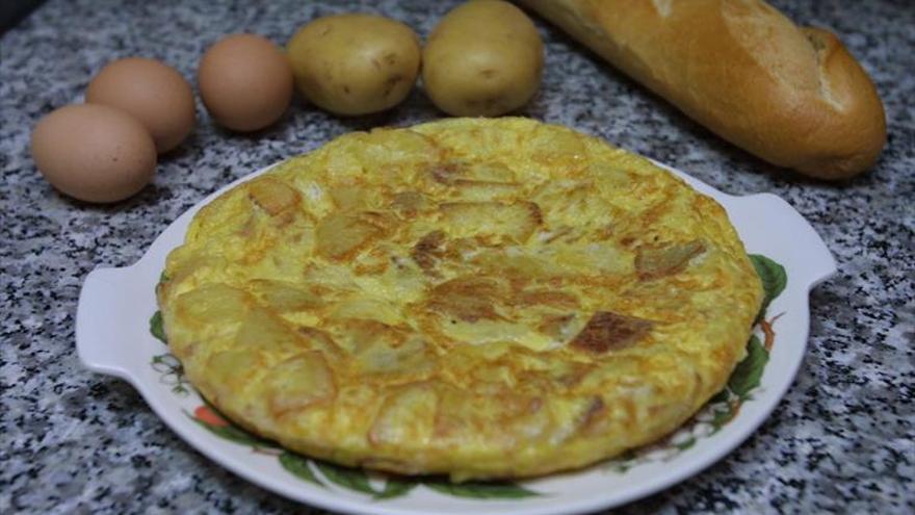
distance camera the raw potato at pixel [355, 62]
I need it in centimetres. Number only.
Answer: 84.7
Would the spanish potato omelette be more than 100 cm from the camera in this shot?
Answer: No.
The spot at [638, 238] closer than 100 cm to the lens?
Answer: Yes.
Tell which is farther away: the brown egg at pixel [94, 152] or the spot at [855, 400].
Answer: brown egg at pixel [94, 152]
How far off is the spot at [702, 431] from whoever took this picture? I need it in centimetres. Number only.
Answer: 60.6
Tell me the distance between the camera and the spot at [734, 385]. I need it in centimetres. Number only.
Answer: 62.6
